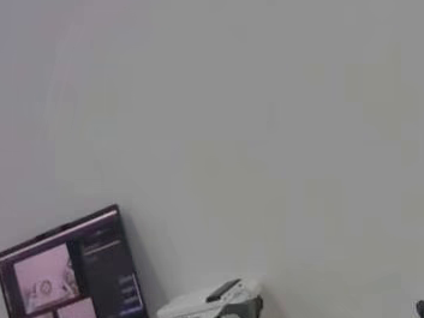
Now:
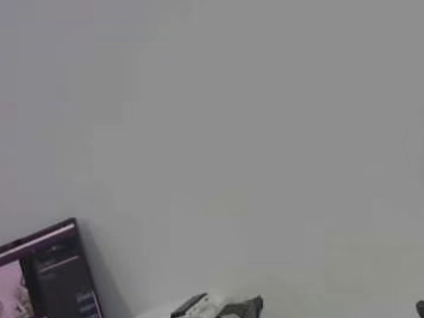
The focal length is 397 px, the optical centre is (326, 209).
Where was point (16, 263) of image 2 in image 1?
[63, 246]
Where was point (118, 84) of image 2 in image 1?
[158, 76]
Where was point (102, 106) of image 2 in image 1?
[144, 97]
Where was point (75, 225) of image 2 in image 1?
[117, 211]
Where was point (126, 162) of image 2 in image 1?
[165, 151]
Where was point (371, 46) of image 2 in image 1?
[406, 36]
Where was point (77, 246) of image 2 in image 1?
[119, 231]
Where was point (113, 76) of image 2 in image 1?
[154, 68]
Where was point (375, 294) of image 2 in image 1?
[405, 284]
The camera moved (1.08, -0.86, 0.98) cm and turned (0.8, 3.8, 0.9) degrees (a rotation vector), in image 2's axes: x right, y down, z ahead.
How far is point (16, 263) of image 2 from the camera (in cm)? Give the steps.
Same point in image 1: (63, 246)
Lens distortion: too large to triangulate
Depth by eye ≈ 79.5 cm
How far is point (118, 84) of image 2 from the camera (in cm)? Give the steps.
Same point in image 1: (158, 76)
Lens distortion: small
Without the rotation = (158, 76) rotated by (-0.8, -3.8, -0.9) degrees = (125, 81)
Shift in x = 125 - 118 = 7 px, too small to triangulate
Depth by eye ≈ 73.7 cm
